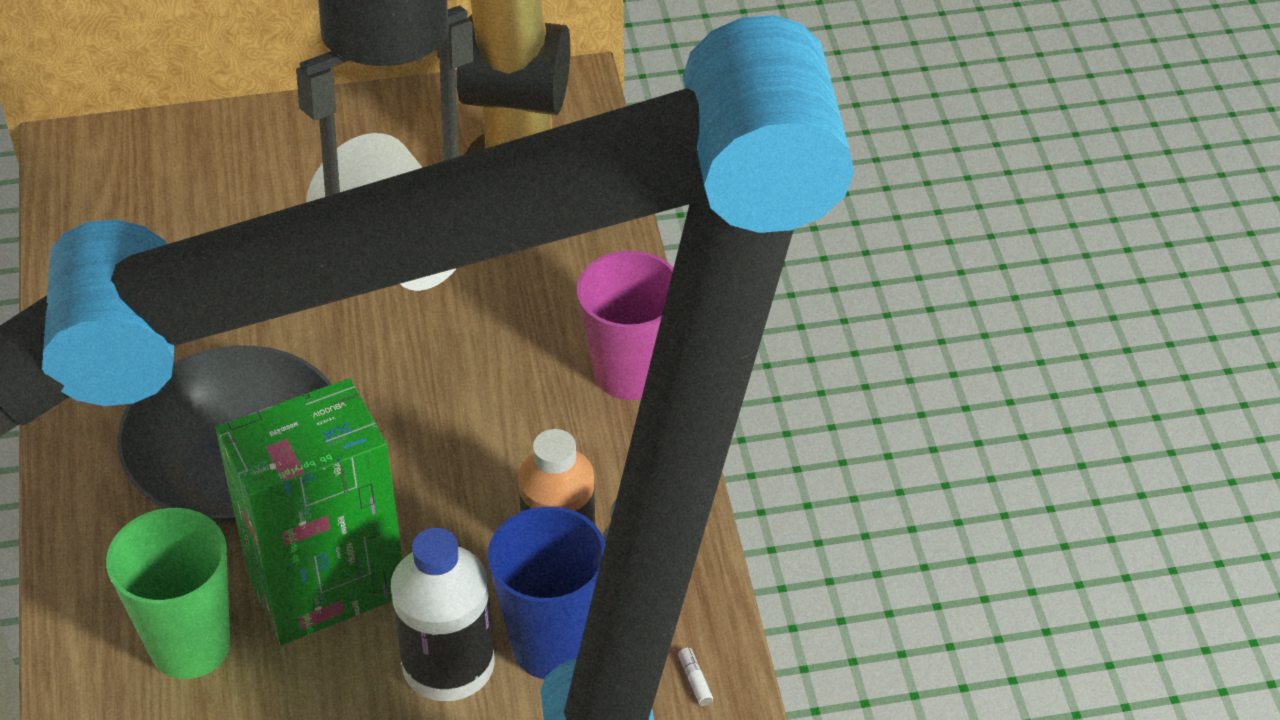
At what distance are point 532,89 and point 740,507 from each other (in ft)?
3.573

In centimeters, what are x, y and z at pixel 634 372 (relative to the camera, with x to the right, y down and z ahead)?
(-0.4, 1.0, 175.5)

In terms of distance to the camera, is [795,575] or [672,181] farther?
[795,575]

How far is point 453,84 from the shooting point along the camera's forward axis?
1.463 metres

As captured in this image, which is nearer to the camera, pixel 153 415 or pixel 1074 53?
pixel 153 415

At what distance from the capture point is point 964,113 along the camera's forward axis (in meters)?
3.276

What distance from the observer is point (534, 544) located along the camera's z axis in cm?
159.4

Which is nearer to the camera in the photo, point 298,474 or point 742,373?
point 742,373

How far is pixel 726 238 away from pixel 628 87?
2.286 m

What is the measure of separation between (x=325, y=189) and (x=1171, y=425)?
168.8cm

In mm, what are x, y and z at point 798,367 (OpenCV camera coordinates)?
(204, 10, 2955)

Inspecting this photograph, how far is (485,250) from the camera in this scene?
1.090 metres

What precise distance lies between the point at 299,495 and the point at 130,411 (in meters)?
0.250

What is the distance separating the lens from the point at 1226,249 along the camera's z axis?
3.094 meters

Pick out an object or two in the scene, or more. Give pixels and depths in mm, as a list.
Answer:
- cup [172, 570]: 1615 mm
- bottle [443, 618]: 1531 mm

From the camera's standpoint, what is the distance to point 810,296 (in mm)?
3039

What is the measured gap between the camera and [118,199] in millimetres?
1935

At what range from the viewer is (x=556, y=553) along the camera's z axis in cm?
160.3
